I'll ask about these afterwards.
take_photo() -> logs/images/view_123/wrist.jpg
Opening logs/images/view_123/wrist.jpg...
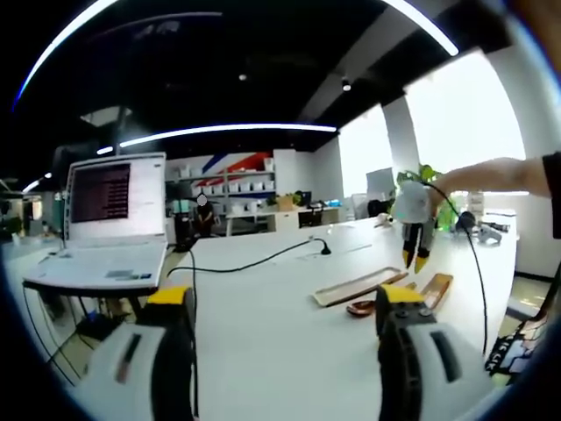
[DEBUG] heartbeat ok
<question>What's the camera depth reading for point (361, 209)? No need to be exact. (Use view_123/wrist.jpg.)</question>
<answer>roughly 1.8 meters</answer>
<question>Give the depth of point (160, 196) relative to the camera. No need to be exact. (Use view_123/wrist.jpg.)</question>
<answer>roughly 0.4 meters</answer>
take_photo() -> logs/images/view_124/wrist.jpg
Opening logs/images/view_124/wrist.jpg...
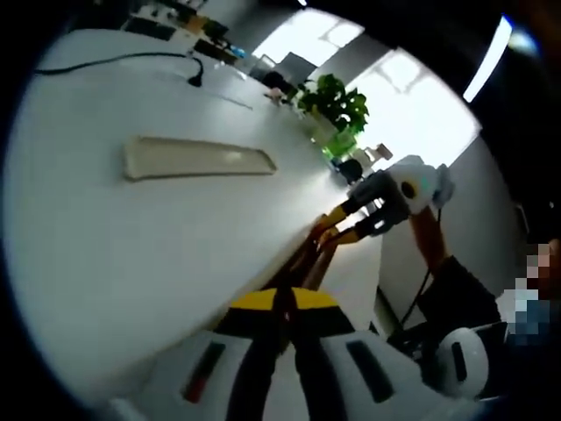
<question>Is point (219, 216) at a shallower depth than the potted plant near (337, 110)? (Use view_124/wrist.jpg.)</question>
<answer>yes</answer>
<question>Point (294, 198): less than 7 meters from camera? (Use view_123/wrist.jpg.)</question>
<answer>yes</answer>
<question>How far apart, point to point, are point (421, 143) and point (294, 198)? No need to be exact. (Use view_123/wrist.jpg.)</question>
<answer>roughly 2.3 meters</answer>
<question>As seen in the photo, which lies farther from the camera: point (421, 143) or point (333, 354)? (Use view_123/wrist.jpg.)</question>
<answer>point (421, 143)</answer>
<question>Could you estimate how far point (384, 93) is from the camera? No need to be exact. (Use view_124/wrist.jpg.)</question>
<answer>roughly 1.8 meters</answer>
